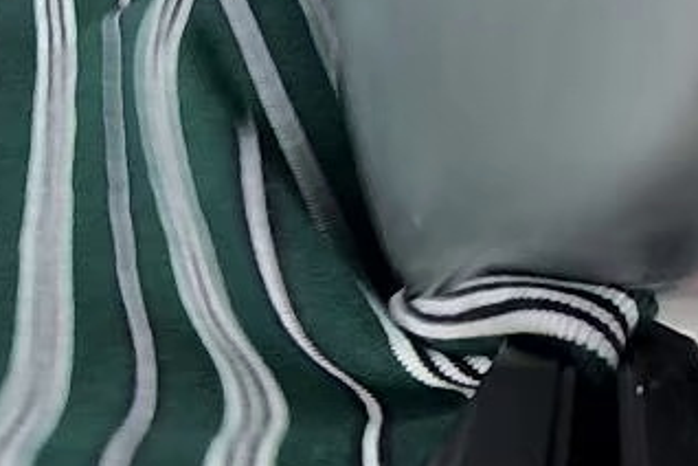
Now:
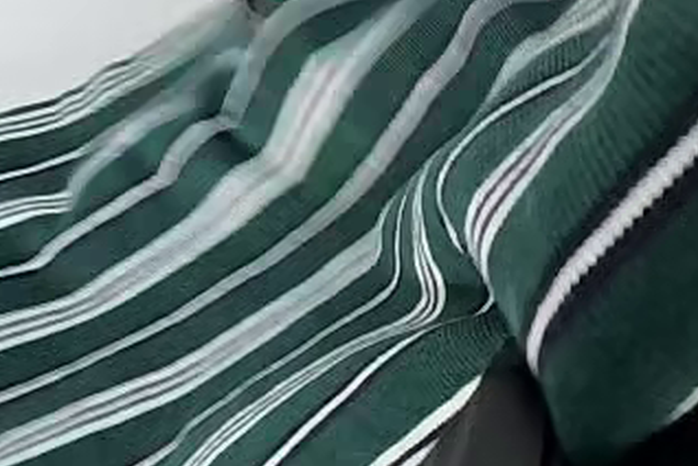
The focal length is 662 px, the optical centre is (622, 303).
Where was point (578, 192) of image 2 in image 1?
moved
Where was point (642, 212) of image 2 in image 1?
moved
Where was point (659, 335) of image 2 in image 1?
moved
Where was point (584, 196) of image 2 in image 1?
moved
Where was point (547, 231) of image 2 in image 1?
moved
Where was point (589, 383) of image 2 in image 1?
moved
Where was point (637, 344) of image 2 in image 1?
moved
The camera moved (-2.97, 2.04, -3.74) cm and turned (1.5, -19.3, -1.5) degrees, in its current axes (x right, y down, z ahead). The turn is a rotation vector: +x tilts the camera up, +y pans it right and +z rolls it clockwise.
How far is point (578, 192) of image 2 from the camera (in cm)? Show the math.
In image 1: it moved, so can't triangulate
Depth ~ 6.1 cm
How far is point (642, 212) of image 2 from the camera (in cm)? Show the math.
In image 1: it moved, so can't triangulate
Depth ~ 5.8 cm
